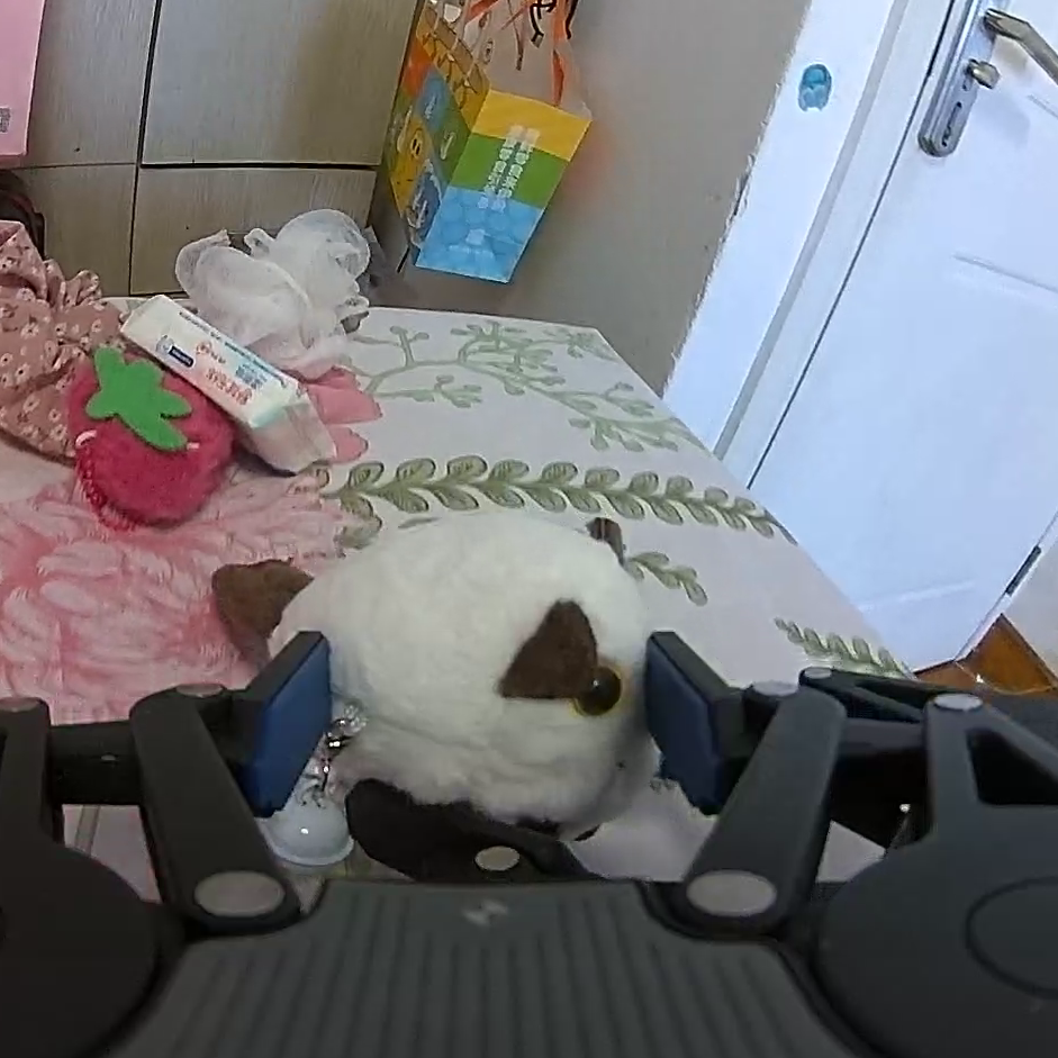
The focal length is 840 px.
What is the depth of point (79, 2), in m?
0.81
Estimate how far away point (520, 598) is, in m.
0.14
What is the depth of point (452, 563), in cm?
14.8
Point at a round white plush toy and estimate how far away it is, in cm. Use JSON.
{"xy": [485, 642], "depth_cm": 13.9}
